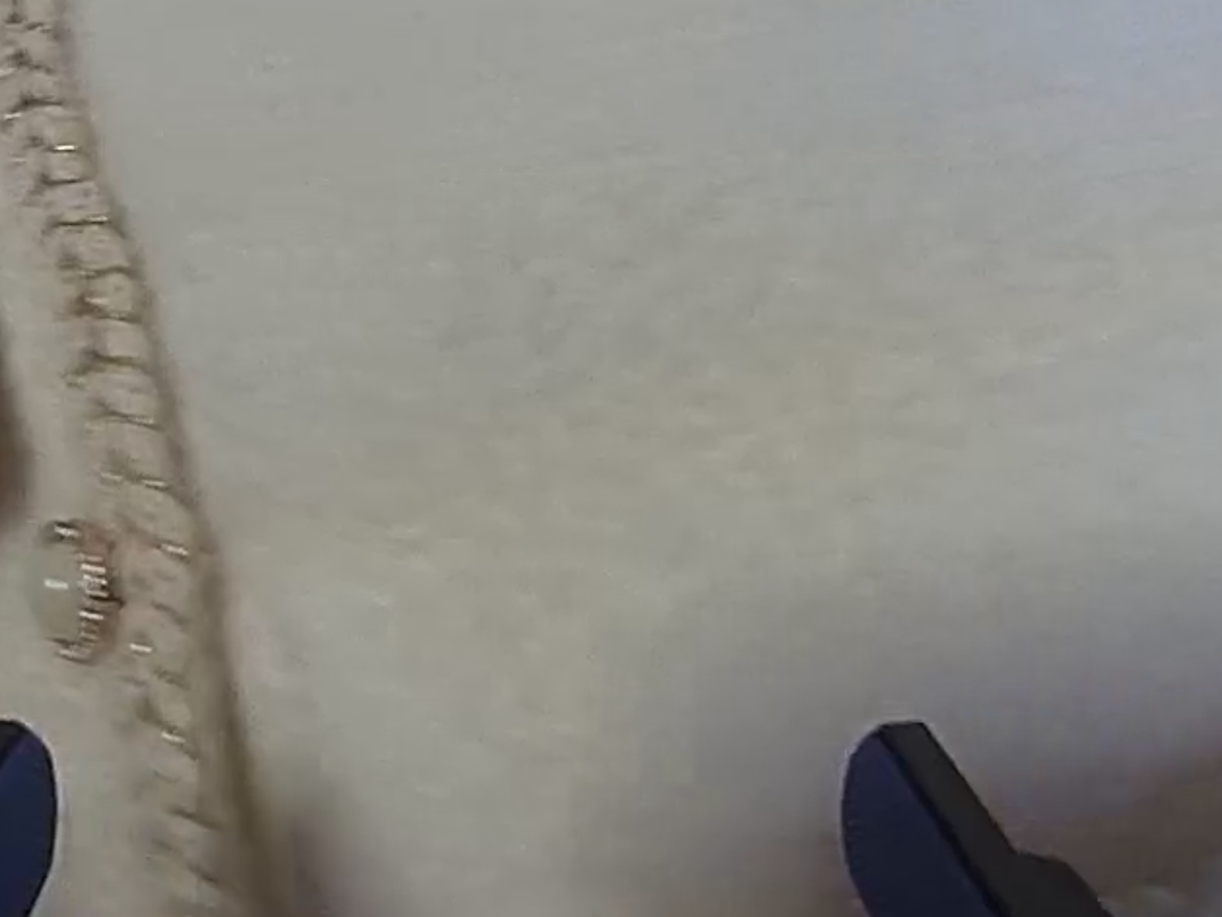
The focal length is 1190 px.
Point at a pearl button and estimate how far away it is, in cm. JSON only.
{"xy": [72, 562], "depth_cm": 18.8}
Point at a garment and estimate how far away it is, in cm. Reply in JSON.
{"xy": [1053, 166], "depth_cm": 13.6}
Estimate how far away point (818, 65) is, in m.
0.150
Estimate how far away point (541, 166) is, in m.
0.165
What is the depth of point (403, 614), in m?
0.162
